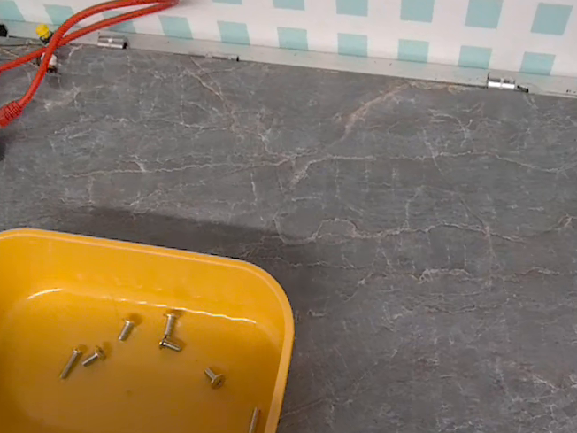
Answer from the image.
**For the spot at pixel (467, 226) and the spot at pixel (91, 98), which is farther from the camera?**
spot at pixel (91, 98)

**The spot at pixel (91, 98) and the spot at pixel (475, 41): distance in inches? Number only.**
14.3

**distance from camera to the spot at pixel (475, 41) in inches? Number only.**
22.6

